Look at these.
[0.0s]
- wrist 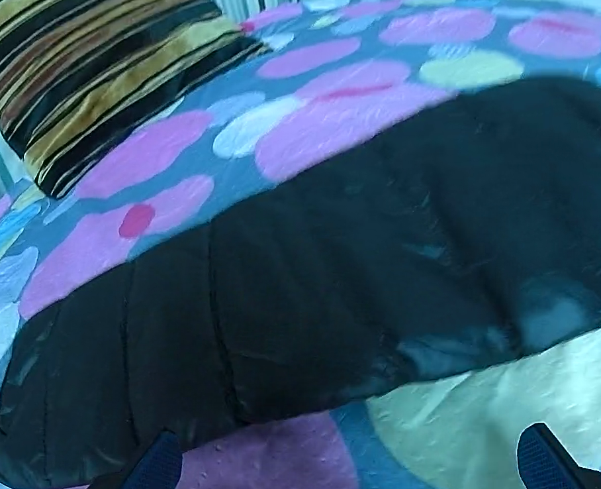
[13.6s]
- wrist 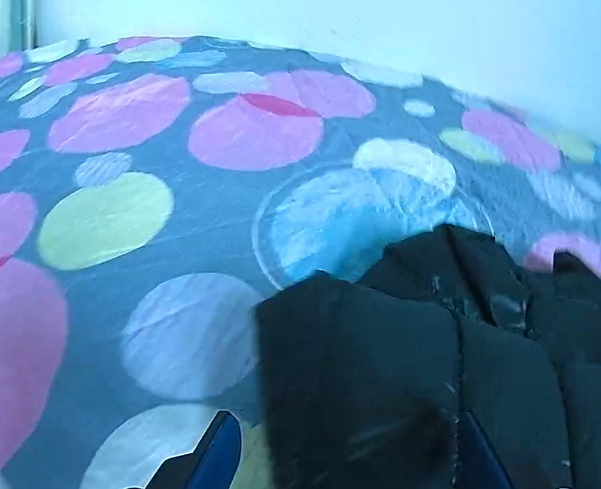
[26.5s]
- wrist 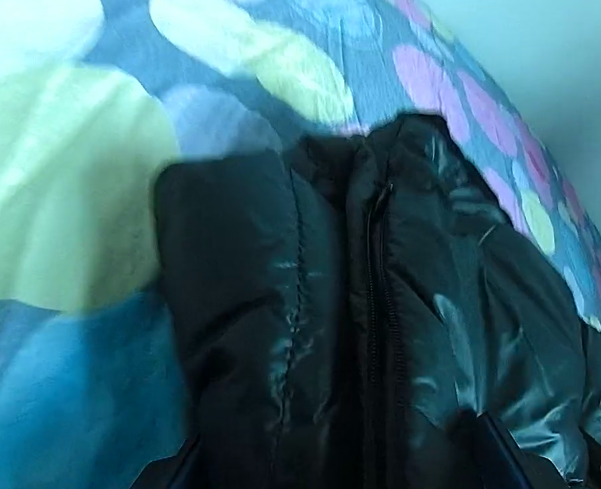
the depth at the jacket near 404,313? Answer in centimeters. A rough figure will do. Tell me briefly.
I'd estimate 10 cm.
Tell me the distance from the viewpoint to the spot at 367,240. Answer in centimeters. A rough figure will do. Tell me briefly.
12 cm or so.
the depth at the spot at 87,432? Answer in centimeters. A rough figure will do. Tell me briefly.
I'd say 9 cm.
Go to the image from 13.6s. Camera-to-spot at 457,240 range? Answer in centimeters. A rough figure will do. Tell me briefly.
Approximately 20 cm.
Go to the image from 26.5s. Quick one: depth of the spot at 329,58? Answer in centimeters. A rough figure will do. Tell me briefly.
Looks like 30 cm.
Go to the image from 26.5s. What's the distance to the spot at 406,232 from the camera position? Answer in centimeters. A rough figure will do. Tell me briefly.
That's 12 cm.
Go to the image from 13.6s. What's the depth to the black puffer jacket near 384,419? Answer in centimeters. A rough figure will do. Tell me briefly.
That's 11 cm.
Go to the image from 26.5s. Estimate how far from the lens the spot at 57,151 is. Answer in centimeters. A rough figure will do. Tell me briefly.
It's roughly 12 cm from the lens.
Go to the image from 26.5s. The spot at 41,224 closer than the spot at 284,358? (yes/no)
no
